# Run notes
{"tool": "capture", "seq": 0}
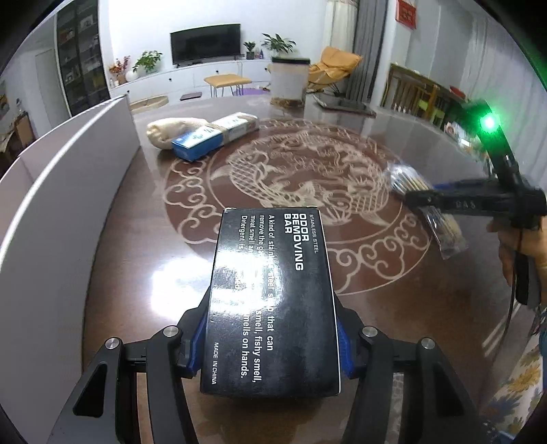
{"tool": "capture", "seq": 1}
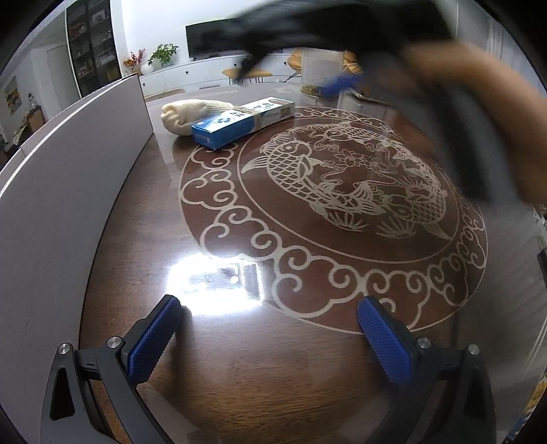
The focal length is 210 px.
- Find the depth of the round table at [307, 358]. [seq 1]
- Somewhere near 9.7 cm.
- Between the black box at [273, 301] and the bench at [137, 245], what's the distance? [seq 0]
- Straight line: 15.3 cm.
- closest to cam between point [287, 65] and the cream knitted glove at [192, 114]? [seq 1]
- The cream knitted glove at [192, 114] is closer to the camera.
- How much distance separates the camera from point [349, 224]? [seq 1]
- It's about 14.7 cm away.
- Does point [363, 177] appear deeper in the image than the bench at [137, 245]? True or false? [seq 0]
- True.
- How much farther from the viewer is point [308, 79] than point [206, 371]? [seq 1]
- Close to 21.8 cm.
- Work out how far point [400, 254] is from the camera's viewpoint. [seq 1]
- Maybe 13.1 cm.
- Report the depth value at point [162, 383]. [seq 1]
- The camera is 8.5 cm from point [162, 383].
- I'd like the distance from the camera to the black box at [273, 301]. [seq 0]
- The camera is 8.9 cm from the black box at [273, 301].
